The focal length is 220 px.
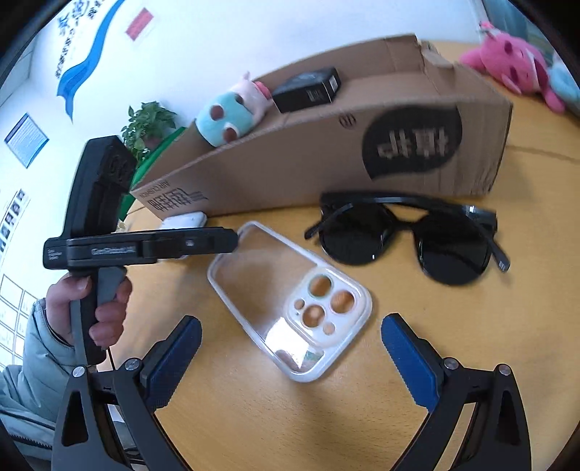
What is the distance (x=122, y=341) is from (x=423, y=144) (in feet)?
1.36

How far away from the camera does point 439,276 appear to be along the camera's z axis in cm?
11.6

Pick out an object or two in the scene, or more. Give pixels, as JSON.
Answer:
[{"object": "table", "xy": [399, 380]}]

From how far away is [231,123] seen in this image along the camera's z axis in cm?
31.0

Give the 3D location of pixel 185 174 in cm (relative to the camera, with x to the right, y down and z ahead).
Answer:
(-10.5, -7.8, 19.7)

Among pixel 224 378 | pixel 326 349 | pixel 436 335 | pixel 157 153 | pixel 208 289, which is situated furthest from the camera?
pixel 157 153

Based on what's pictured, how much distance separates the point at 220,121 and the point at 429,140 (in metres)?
0.31

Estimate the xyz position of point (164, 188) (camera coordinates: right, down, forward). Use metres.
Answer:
(-0.150, -0.076, 0.230)

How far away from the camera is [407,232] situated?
0.14 metres

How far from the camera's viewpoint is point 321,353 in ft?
0.43

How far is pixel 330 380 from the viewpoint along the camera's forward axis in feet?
0.39

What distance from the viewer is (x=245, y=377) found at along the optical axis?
0.14 m

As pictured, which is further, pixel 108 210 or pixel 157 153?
pixel 157 153

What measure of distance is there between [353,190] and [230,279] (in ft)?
0.44

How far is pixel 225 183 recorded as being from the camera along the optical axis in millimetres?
198

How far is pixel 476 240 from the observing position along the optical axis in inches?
4.28

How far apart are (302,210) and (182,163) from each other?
28.4 centimetres

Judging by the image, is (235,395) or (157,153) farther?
(157,153)
